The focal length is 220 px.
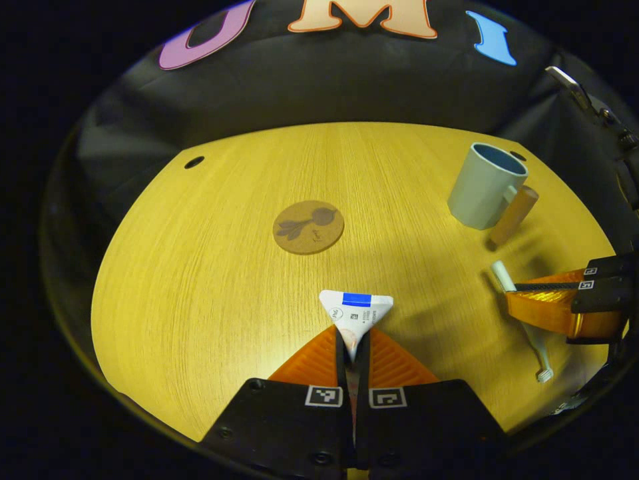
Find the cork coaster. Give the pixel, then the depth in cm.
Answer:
[309,227], 21.9 cm

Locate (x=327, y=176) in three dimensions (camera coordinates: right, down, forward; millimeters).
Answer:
(9, -98, 279)

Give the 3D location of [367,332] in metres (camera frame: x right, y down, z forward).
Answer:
(0.028, 0.067, 0.121)

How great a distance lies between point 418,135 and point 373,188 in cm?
26.5

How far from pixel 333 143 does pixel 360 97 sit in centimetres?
21.3

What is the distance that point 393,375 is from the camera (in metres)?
0.079

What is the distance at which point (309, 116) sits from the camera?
1.499 feet

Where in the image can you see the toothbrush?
(540, 349)

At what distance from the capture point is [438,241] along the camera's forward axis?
0.190m

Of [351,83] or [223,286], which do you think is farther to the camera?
[351,83]

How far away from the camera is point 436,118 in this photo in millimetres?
422

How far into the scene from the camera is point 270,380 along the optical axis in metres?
0.073

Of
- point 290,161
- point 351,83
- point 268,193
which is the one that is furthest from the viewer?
point 351,83

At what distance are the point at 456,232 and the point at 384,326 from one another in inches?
5.49

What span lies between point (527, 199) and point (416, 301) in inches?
5.36

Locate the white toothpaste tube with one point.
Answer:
(355,311)

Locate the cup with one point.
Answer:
(484, 186)

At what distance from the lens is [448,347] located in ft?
0.408

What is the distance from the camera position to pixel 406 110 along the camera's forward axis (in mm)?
420

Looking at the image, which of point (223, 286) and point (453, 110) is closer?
point (223, 286)

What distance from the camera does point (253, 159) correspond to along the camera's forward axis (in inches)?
13.84

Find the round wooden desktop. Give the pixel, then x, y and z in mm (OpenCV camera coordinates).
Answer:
[212, 280], at (-112, 45, 195)
